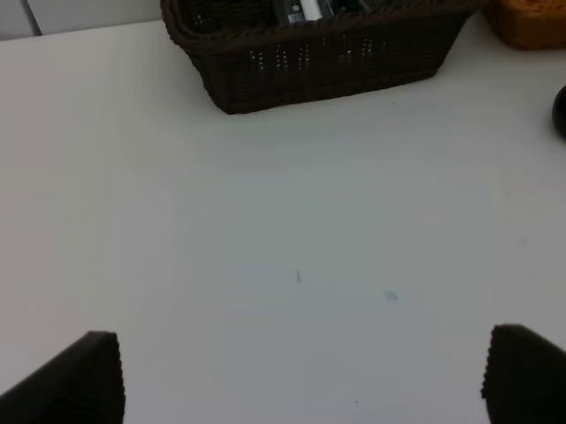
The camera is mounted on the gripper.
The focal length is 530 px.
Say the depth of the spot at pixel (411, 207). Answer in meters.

Roughly 0.468 meters.

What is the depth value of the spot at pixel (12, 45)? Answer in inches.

Close to 24.0 inches.

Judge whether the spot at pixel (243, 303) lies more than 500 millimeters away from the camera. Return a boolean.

false

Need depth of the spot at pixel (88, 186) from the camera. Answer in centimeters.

Around 48.4 centimeters.

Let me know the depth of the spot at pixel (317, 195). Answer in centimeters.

Estimated at 47.6 centimeters.

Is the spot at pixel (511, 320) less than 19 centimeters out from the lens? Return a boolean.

false

